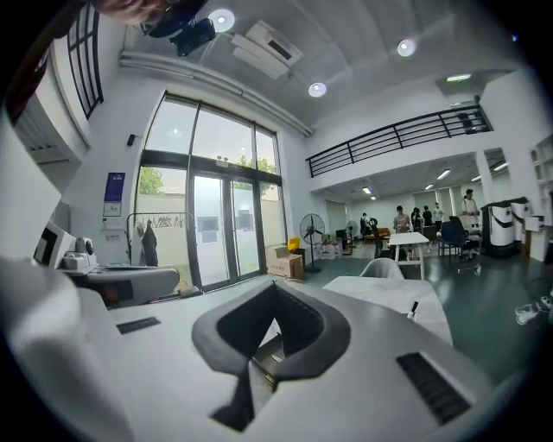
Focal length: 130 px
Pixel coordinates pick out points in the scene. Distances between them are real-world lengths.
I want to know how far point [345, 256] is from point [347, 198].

326 centimeters

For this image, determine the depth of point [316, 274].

269 centimeters

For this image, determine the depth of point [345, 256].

382 centimeters

